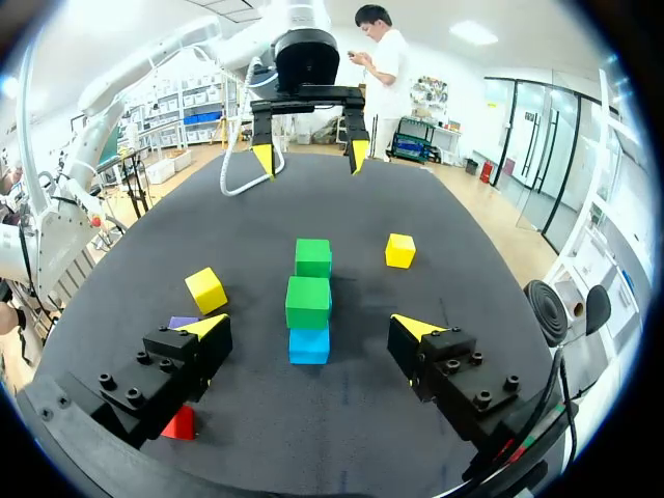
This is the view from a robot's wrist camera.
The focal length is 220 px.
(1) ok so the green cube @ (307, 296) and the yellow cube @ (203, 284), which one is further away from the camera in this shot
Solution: The yellow cube is the more distant one.
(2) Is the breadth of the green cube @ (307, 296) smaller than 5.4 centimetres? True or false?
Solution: True
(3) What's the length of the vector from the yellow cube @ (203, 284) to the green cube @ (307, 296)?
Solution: My estimate is 106 millimetres.
